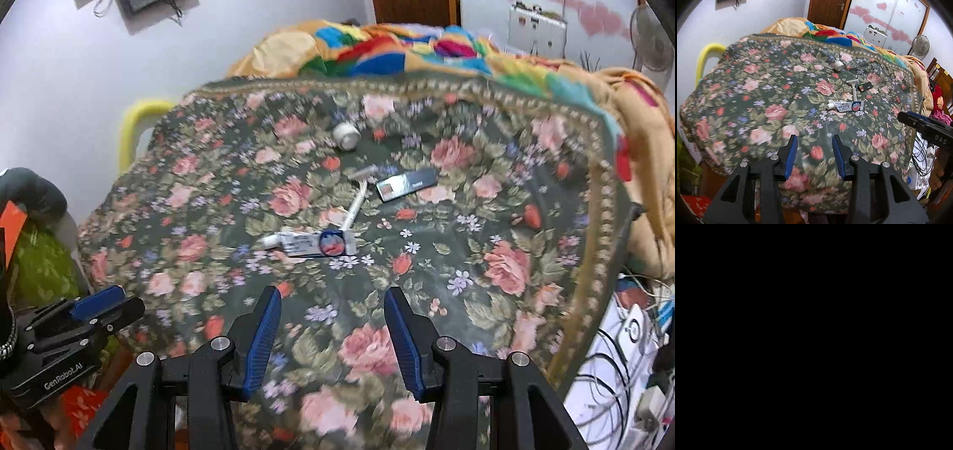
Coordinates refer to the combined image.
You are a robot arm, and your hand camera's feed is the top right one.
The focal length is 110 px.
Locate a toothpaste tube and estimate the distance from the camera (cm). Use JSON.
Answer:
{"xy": [845, 106], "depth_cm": 26.1}

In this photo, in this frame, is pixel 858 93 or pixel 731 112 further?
pixel 858 93

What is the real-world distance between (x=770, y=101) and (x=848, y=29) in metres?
2.025

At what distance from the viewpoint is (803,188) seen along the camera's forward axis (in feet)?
0.555

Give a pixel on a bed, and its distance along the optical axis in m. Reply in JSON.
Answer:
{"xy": [767, 96], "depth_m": 0.263}

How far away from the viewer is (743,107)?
231 mm

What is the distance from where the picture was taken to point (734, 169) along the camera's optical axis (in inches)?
6.18

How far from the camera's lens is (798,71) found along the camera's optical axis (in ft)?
1.124

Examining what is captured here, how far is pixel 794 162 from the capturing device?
18.2 centimetres

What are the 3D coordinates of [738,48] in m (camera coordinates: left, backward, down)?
(0.381, -0.352, -0.315)

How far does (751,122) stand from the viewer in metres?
0.214

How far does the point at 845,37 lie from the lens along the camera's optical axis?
1.421ft

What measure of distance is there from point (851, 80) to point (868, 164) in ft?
1.091

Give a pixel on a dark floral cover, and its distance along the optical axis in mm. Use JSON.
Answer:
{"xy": [797, 120], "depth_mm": 233}

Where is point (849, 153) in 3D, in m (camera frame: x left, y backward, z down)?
(-0.031, -0.086, 0.038)

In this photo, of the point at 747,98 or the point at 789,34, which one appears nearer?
the point at 747,98

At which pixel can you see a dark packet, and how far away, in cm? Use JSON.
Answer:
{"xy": [866, 86], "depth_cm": 33.1}

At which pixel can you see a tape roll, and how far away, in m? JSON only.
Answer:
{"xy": [838, 65], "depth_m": 0.344}

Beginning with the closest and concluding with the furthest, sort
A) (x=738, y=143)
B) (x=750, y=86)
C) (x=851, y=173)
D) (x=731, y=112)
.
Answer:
(x=851, y=173), (x=738, y=143), (x=731, y=112), (x=750, y=86)

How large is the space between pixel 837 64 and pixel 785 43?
256 mm

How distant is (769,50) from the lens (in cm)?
38.5

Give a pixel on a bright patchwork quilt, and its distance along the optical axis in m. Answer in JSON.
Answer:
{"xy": [832, 34], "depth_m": 0.479}

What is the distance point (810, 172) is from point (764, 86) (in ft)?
0.855
